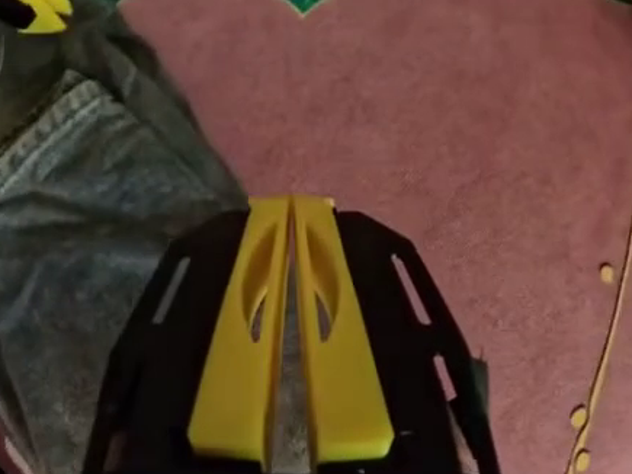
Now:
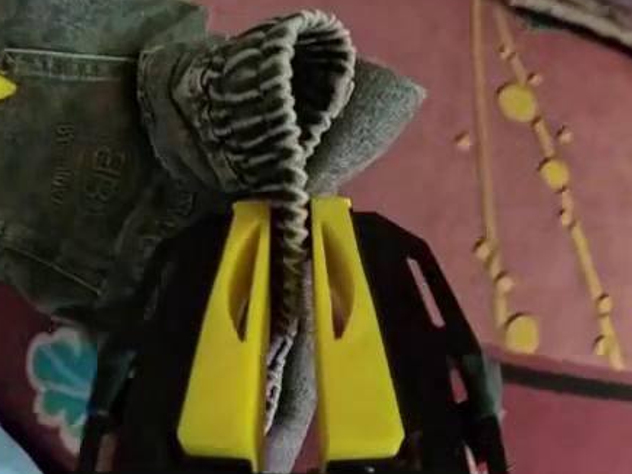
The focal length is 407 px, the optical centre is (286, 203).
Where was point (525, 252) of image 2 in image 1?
[614, 431]
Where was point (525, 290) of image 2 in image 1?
[595, 473]
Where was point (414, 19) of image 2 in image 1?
[591, 84]
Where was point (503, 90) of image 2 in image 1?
out of view
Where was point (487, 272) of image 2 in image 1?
[574, 444]
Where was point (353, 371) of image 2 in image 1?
moved
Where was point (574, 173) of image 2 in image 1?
out of view
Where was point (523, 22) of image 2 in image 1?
out of view
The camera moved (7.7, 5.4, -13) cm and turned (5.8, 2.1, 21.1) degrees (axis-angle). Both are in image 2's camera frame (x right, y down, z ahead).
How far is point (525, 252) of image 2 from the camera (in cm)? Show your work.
Match in image 1: (614, 431)
Lens distortion: too large to triangulate
Estimated depth ≈ 36.4 cm
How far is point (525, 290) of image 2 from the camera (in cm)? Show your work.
Match in image 1: (595, 473)
Lens distortion: too large to triangulate
Estimated depth ≈ 34.9 cm
